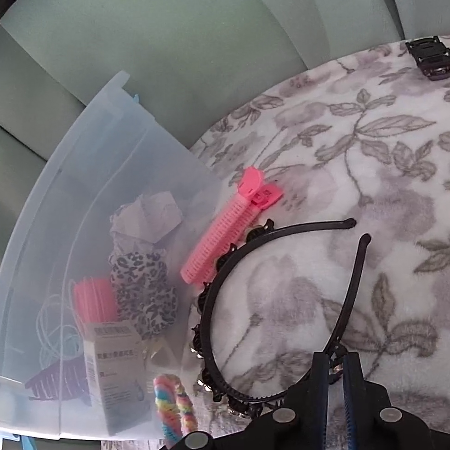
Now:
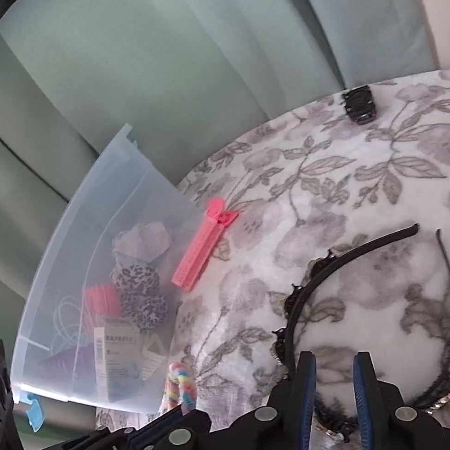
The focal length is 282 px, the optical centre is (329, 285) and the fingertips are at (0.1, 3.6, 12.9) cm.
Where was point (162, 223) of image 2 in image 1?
[171, 193]
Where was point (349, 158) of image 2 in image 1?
[426, 120]
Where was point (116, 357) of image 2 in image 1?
[113, 379]
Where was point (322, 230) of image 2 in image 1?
[402, 216]
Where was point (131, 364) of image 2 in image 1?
[132, 385]
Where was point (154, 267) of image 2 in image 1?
[160, 251]
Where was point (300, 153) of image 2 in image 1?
[354, 109]
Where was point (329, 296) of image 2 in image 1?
[414, 316]
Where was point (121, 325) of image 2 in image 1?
[117, 336]
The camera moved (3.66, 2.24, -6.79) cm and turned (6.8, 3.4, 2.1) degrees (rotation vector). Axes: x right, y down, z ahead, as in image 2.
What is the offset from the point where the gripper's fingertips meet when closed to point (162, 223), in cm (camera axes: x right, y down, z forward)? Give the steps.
Same point in image 1: (171, 193)
Lens distortion: too large to triangulate
Estimated depth ≈ 27.3 cm
Right of the camera ≈ -18.9 cm
Down from the camera ≈ -7.0 cm
Offset = (right, down, depth) - fingertips = (-18.9, -7.0, 27.3) - (0.1, 3.6, 12.9) = (-19.0, -10.6, 14.4) cm
Is that point where the fingertips would close? no
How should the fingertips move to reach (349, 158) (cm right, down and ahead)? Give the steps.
Same point in image 1: (426, 120)
Lens distortion: too large to triangulate
Estimated depth ≈ 25.7 cm
Right of the camera ≈ 1.9 cm
Down from the camera ≈ -12.4 cm
Offset = (right, down, depth) - fingertips = (1.9, -12.4, 25.7) - (0.1, 3.6, 12.9) = (1.8, -16.0, 12.8) cm
Is that point where the fingertips would close? no
